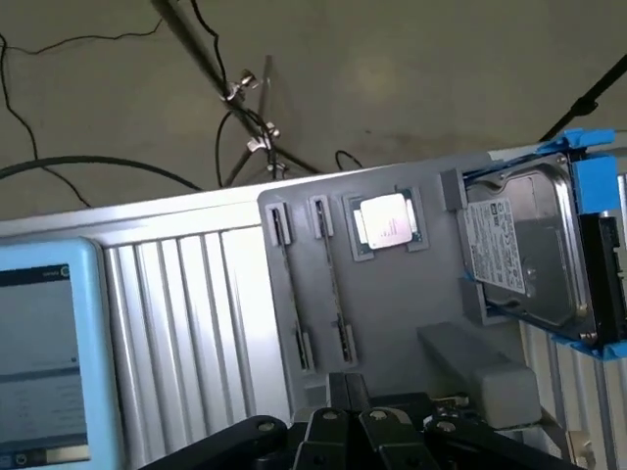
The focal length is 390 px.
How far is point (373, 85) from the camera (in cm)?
119.3
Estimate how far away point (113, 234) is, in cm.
34.4
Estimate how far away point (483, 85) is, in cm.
119.3
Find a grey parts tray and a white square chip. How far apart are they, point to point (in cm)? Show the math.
Grey parts tray: pixel (351, 301), depth ≈ 33.8 cm
White square chip: pixel (384, 214), depth ≈ 32.3 cm
Difference across the image ≈ 7.9 cm
Depth difference = 33.8 - 32.3 = 1.5 cm
Straight-line distance = √(difference across the image² + depth difference²) = √(7.9² + 1.5²) = 8.0 cm
